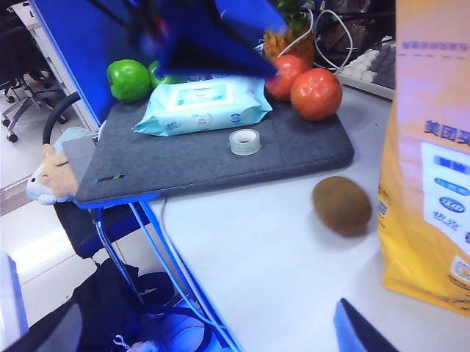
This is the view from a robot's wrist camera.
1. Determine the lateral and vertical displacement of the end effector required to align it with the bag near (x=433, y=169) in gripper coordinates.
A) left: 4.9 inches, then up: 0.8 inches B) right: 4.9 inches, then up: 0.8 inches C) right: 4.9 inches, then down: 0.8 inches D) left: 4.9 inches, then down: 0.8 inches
C
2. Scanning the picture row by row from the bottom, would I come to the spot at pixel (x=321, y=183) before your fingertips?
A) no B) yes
A
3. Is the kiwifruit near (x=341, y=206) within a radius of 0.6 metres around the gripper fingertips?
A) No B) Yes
B
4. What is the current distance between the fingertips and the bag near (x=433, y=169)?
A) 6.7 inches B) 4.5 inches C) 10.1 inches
A
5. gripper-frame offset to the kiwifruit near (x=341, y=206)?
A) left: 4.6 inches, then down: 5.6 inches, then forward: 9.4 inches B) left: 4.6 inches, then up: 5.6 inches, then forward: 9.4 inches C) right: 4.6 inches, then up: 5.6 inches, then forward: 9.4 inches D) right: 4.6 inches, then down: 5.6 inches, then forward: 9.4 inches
D
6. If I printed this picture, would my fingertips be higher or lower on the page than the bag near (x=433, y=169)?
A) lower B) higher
A
